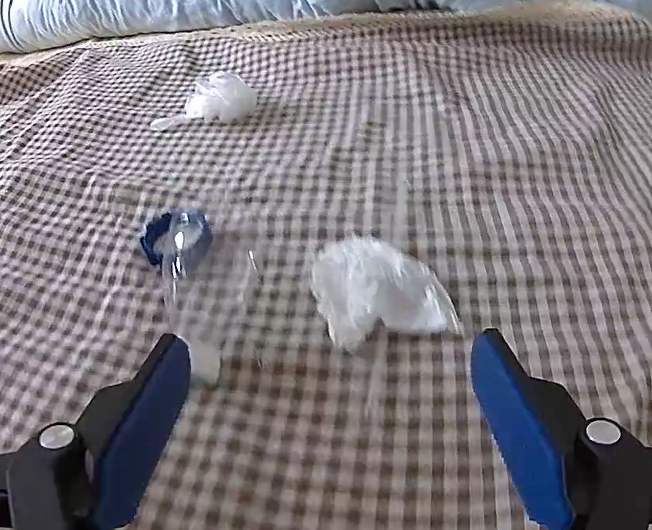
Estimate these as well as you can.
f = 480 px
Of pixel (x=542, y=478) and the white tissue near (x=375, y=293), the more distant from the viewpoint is the white tissue near (x=375, y=293).
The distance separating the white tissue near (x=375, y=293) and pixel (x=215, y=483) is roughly 13.6 cm.
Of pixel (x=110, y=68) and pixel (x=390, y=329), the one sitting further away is pixel (x=110, y=68).
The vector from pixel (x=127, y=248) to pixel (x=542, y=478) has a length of 33.0 cm.
